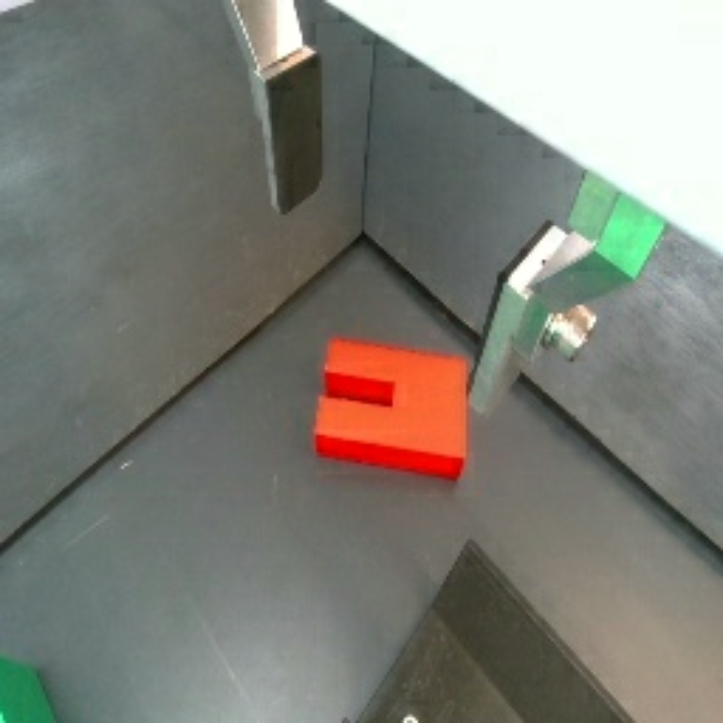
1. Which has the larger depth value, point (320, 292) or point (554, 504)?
point (320, 292)
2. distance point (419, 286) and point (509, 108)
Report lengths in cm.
~32.0 centimeters
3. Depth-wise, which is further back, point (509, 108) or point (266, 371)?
point (266, 371)
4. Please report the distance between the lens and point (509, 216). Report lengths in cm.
~34.2 centimeters
